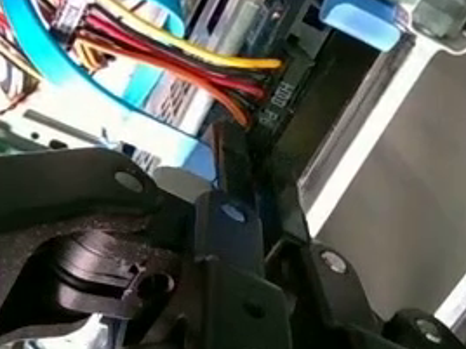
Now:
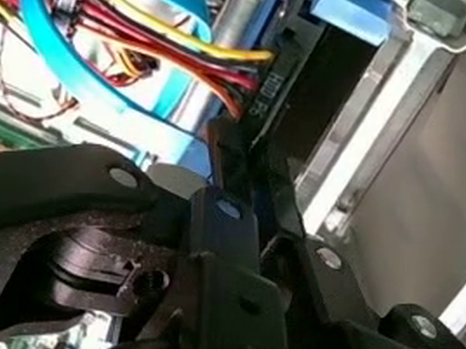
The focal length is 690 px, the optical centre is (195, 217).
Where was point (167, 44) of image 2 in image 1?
[174, 55]
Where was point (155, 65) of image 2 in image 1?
[113, 57]
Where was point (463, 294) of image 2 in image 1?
[462, 284]
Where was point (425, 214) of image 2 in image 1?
[390, 194]
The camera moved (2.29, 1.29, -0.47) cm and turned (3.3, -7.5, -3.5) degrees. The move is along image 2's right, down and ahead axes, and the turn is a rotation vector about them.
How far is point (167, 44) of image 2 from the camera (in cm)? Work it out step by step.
Same point in image 1: (174, 55)
Lens distortion: small
With the camera's turn undone = (174, 55) rotated by (-3.3, 7.5, 3.5) degrees = (273, 97)
Disparity in x = 273 - 167 = 106 px
Pixels from centre = 273 - 195 = 78 px
Depth = (focal length * move right - pixels from centre * move ahead) / disparity = (690 * 2.29 - 78 * (-0.47)) / 106 = (1580.1 - (-36.66)) / 106 = 1616.76 / 106 = 15.3 cm
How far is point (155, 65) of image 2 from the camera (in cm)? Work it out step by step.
Same point in image 1: (113, 57)
Lens distortion: small
With the camera's turn undone = (113, 57) rotated by (-3.3, 7.5, 3.5) degrees = (213, 97)
Disparity in x = 213 - 155 = 58 px
Pixels from centre = 213 - 195 = 18 px
Depth = (focal length * move right - pixels from centre * move ahead) / disparity = (690 * 2.29 - 18 * (-0.47)) / 58 = (1580.1 - (-8.46)) / 58 = 1588.56 / 58 = 27.4 cm
